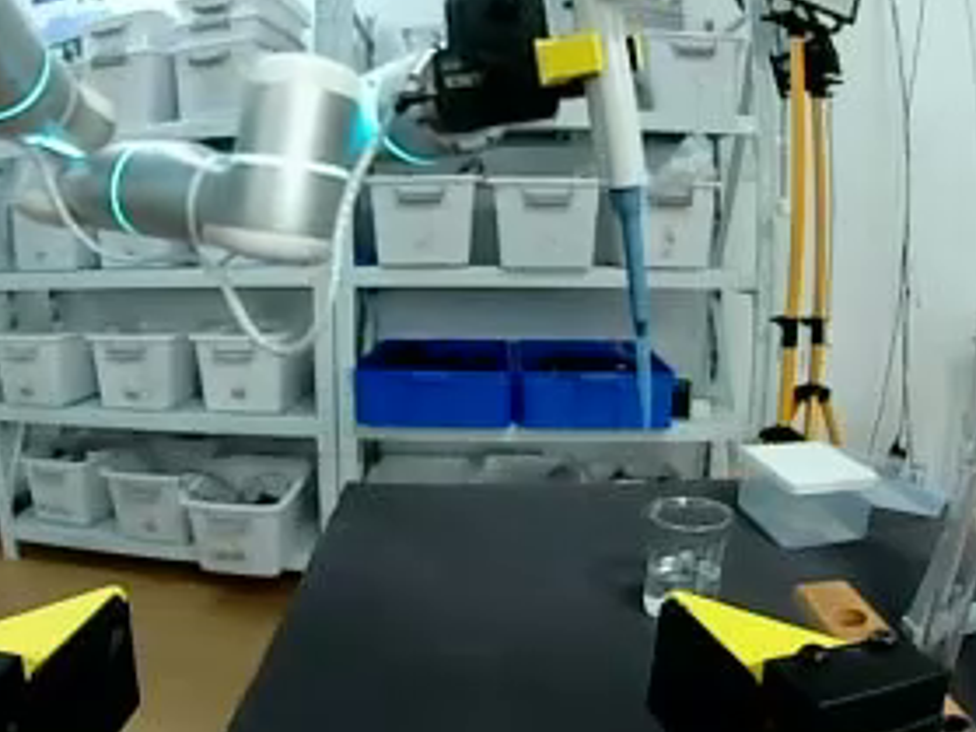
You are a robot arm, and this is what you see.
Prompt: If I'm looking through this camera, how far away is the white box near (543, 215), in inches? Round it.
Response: 71 inches.

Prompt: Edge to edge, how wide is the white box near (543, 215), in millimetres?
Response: I'd estimate 241 millimetres.

